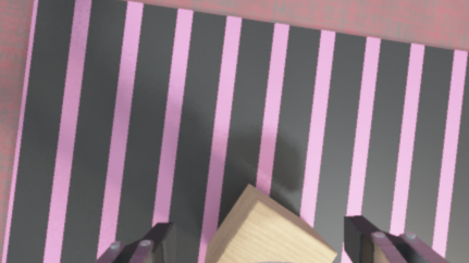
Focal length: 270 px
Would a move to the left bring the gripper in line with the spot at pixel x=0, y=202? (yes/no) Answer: Yes
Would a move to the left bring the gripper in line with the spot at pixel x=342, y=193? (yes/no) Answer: No
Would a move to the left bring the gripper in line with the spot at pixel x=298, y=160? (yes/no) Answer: No
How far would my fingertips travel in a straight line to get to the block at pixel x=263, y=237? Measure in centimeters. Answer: About 0.6 cm
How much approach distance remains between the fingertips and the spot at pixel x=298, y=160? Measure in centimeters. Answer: About 6.2 cm
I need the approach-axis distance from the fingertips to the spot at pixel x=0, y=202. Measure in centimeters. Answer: About 4.2 cm
